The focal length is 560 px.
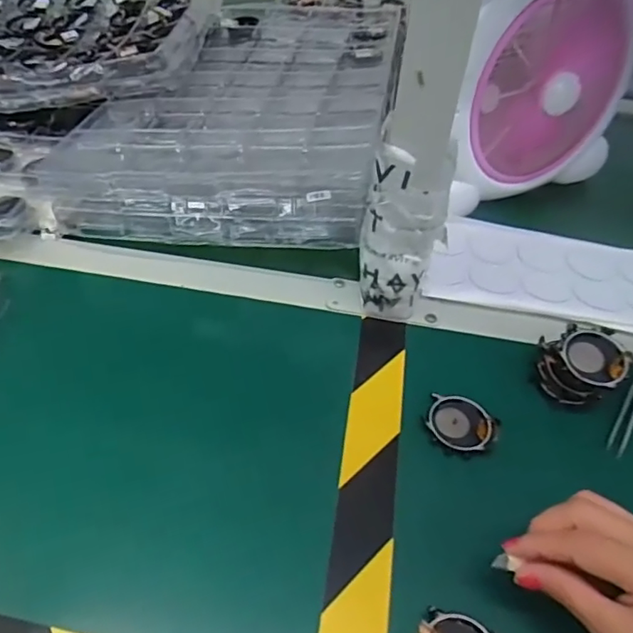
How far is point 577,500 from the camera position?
33.3 cm

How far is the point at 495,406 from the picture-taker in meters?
0.428

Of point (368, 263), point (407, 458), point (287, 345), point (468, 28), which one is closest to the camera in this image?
point (468, 28)

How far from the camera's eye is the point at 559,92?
52.3 cm

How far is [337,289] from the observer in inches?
20.17

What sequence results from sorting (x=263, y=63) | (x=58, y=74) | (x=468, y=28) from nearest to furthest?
1. (x=468, y=28)
2. (x=58, y=74)
3. (x=263, y=63)

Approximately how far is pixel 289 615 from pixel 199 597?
76 mm

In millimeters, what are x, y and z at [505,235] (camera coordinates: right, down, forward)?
(188, -81, 563)

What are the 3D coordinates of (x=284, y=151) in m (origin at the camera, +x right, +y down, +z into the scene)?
(-0.029, -0.149, 0.495)

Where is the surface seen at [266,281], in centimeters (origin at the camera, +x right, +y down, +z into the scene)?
(-4.8, -3.4, 52.8)

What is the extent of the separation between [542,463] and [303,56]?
0.526m

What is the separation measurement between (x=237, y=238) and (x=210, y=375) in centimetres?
12.8

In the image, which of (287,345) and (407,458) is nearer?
(407,458)

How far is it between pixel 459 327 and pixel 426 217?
4.93 inches

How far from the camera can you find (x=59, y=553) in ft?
1.505

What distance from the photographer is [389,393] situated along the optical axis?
1.447ft

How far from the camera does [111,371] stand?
0.512m

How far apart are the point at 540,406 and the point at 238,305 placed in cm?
26.8

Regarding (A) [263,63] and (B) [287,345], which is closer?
(B) [287,345]

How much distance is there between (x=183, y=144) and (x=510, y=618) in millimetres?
459

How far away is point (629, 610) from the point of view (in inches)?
11.68

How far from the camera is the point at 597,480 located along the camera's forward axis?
398 millimetres

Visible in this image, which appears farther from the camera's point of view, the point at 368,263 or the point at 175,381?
the point at 175,381
